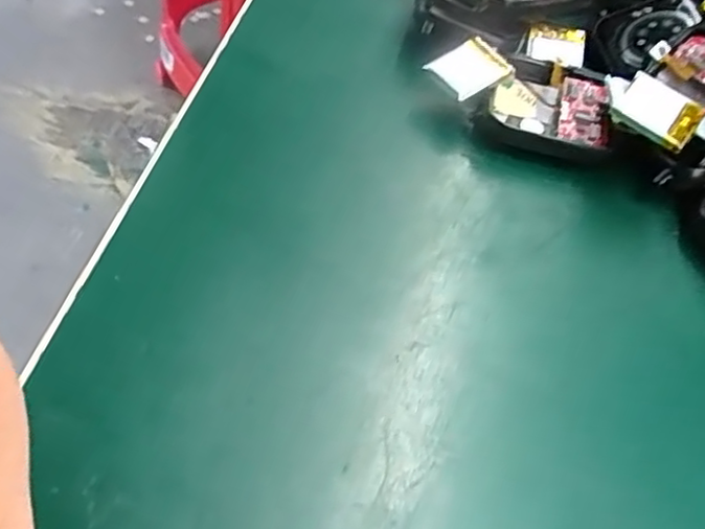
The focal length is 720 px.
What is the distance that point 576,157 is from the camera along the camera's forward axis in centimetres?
21.5

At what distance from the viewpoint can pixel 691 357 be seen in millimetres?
189

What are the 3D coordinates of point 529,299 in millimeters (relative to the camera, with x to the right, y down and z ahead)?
(47, 9, 190)

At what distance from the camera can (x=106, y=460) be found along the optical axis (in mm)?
148

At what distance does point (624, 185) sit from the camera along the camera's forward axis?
211mm

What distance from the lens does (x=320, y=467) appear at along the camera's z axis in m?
0.152

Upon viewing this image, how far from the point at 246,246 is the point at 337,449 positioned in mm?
60

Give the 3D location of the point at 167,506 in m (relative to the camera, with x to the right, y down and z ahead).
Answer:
(-0.037, 0.049, 0.145)

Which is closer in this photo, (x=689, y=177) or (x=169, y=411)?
(x=169, y=411)

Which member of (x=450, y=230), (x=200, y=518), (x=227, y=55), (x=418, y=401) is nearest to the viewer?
(x=200, y=518)

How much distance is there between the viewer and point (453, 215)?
0.203 m

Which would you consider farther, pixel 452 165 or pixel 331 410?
pixel 452 165

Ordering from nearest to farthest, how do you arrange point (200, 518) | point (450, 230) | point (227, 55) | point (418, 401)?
point (200, 518), point (418, 401), point (450, 230), point (227, 55)

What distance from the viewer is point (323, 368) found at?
16.7 cm

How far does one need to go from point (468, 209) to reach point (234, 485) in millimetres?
101

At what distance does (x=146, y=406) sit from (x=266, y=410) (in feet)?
0.084

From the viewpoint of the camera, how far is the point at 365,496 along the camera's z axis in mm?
150

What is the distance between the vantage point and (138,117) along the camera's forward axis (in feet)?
3.979

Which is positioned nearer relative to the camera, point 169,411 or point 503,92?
point 169,411

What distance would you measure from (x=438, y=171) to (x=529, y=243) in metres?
0.034

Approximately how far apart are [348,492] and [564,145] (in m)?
0.123

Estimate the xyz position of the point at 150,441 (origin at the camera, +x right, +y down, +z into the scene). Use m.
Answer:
(-0.043, 0.037, 0.152)

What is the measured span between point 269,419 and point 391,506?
0.032m
